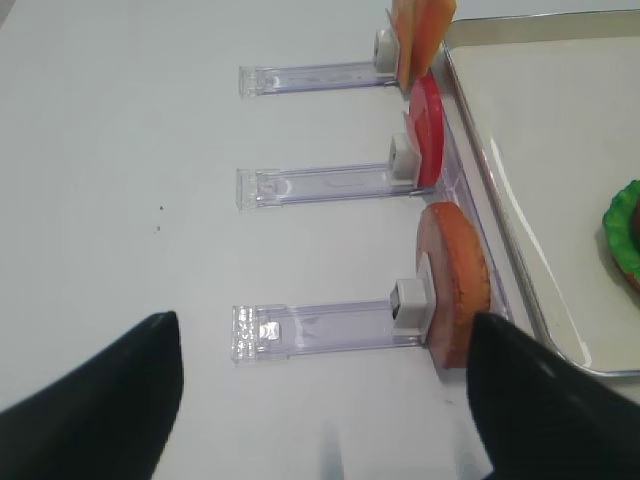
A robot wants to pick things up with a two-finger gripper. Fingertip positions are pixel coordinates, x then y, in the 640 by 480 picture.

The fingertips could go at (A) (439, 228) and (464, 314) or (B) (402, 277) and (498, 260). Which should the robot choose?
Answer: B

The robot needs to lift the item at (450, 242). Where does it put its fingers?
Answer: [[392, 273], [513, 274]]

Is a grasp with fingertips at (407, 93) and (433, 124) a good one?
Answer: No

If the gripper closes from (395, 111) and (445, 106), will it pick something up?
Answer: Yes

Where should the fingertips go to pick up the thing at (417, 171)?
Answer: [[386, 132], [462, 120]]

